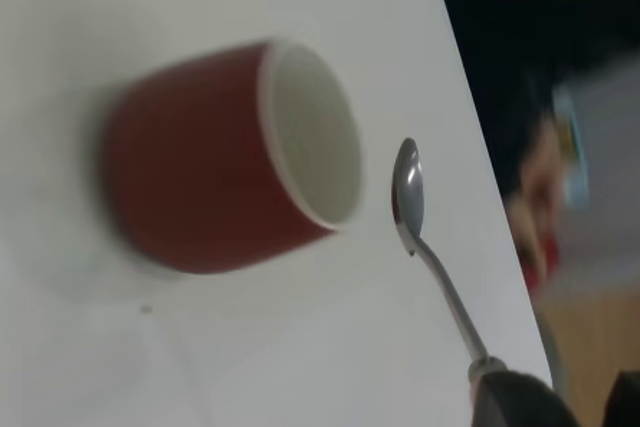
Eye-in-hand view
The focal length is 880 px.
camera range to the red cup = 34 centimetres
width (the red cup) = 11 centimetres
